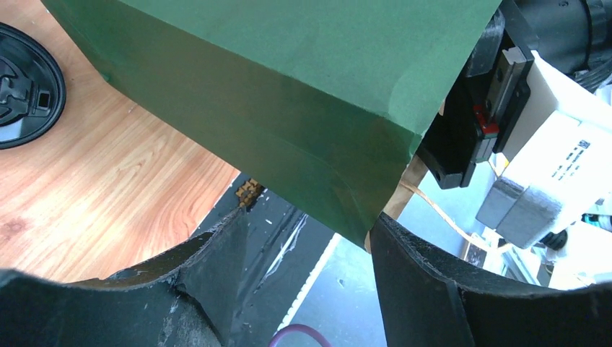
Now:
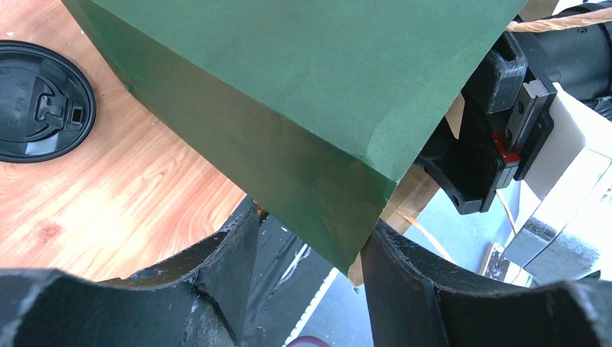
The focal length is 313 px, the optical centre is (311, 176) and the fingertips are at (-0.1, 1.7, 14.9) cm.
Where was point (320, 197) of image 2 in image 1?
[331, 166]
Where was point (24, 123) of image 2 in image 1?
out of view
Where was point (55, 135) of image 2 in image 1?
[19, 121]
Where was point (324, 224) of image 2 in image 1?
[335, 194]
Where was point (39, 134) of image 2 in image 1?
[1, 119]
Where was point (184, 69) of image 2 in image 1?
[177, 41]
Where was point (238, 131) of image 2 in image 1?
[239, 106]
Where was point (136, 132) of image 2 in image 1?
[111, 120]
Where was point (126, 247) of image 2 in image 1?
[101, 243]
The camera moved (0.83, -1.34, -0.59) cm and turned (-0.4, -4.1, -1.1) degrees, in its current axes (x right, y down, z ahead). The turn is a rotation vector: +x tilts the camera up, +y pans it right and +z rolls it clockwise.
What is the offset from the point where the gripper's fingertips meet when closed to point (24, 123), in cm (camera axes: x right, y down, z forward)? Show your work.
In image 1: out of view, so can't triangulate
Depth by eye ≈ 24.1 cm
Right of the camera ≈ -22.5 cm
Down from the camera ≈ -4.2 cm
From the fingertips = (right, down, depth) - fingertips = (-22.5, -4.2, 24.1) - (-0.1, 1.7, 14.9) = (-22.4, -5.9, 9.2) cm
Would closing now pinch that exact spot? no
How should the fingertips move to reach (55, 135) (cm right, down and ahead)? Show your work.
In image 1: (19, 121)
Lens distortion: small
With the camera's turn undone = (19, 121) rotated by (0.4, 4.1, 1.1) degrees = (59, 117)
Parallax in y = 117 - 135 = -18 px
Pixels from centre = 117 - 176 = -59 px
Depth = (focal length × move down - pixels from centre × move ahead) / parallax = (313 × (-1.34) - (-59) × (-0.59)) / (-18) = (-419.42 - 34.81) / (-18) = -454.23 / (-18) = 25.2 cm
Right of the camera ≈ -21.0 cm
Down from the camera ≈ -3.4 cm
From the fingertips = (right, down, depth) - fingertips = (-21.0, -3.4, 25.2) - (-0.1, 1.7, 14.9) = (-20.9, -5.1, 10.3) cm
Would closing now pinch that exact spot? no
